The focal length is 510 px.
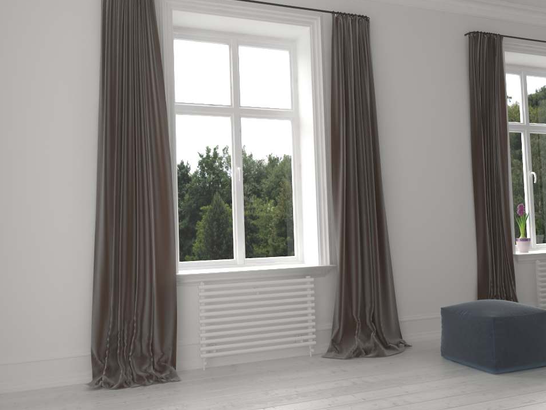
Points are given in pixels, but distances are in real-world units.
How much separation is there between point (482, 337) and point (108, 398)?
235 centimetres

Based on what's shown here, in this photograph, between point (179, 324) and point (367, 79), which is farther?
point (367, 79)

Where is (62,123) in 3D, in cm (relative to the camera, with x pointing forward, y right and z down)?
(342, -141, -55)

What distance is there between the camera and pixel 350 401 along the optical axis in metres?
2.81

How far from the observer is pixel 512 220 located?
4.77 m

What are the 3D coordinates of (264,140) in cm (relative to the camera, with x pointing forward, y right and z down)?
(431, -7, -54)

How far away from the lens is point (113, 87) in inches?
136

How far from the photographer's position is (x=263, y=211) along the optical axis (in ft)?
14.0

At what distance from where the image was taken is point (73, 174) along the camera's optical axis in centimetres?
343

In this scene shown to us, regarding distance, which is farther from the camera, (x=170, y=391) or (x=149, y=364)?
(x=149, y=364)

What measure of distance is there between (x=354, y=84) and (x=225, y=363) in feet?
7.85

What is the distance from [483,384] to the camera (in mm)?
3026

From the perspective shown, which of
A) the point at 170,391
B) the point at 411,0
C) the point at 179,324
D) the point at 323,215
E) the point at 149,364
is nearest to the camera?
the point at 170,391

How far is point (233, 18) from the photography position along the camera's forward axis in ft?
13.0

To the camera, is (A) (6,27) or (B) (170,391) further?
(A) (6,27)

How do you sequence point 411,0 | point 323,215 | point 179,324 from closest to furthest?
1. point 179,324
2. point 323,215
3. point 411,0

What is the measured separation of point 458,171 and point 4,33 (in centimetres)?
372

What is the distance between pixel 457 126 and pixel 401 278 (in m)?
1.48

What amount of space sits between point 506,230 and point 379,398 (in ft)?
8.13

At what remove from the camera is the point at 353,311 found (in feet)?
13.0

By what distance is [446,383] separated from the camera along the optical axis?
3.07 metres

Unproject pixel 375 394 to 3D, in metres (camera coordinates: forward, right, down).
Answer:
(2.90, 0.59, 1.08)

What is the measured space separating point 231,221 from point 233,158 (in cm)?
51
